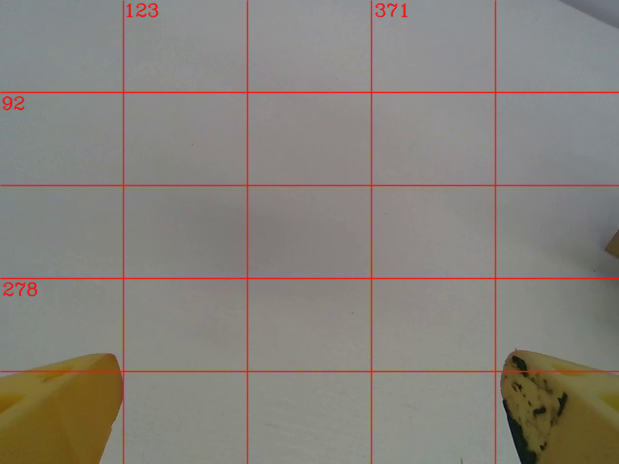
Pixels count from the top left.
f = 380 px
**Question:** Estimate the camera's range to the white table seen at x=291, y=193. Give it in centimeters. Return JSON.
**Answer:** {"result_cm": 26.2}

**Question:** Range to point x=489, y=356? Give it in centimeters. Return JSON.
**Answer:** {"result_cm": 25.7}

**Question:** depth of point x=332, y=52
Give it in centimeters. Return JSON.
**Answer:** {"result_cm": 31.2}

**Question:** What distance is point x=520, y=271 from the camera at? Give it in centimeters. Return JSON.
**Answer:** {"result_cm": 28.6}

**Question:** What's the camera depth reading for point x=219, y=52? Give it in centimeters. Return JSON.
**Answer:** {"result_cm": 28.6}

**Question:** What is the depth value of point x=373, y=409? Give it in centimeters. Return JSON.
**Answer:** {"result_cm": 22.8}

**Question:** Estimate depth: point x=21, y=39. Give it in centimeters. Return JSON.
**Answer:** {"result_cm": 25.2}

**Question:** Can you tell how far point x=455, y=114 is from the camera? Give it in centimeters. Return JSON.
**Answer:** {"result_cm": 32.2}

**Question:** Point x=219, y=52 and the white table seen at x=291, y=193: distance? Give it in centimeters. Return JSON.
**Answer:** {"result_cm": 12.6}

